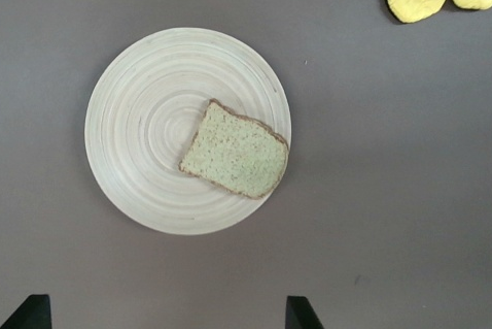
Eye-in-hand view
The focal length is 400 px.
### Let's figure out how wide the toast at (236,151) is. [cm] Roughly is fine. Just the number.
14

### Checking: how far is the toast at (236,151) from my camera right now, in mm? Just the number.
595

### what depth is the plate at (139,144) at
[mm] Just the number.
609

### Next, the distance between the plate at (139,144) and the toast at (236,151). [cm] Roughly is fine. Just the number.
15

